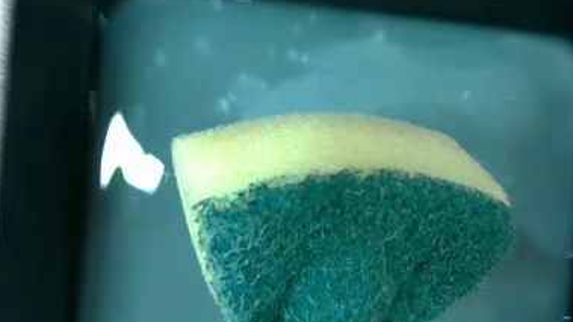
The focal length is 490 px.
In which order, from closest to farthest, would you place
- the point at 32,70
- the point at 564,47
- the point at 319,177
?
the point at 319,177 → the point at 32,70 → the point at 564,47

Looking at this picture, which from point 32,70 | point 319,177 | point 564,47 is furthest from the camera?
point 564,47

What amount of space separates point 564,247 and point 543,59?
67 millimetres

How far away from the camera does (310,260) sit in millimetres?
74

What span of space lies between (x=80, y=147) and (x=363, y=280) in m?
0.12

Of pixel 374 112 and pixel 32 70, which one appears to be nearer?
pixel 32 70

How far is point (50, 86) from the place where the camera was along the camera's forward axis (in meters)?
0.15

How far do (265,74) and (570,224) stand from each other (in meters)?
0.12

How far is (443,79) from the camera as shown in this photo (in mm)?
167

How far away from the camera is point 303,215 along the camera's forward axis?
0.07 metres

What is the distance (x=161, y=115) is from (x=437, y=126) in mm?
95

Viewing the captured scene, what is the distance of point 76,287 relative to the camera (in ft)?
0.56

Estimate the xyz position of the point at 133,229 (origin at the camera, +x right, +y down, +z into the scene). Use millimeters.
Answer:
(-51, 23, 172)

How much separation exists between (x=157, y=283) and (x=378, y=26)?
0.381 feet

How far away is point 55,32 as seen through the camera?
0.486 ft

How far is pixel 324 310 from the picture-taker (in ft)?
0.24

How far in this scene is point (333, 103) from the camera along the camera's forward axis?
0.17m

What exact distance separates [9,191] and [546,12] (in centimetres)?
16.6

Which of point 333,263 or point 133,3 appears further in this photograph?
point 133,3

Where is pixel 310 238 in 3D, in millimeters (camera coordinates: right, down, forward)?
(4, 11, 73)

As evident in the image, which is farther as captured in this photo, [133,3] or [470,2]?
[133,3]

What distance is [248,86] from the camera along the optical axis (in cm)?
17.0

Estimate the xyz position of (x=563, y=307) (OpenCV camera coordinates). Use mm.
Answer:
(100, 53, 166)
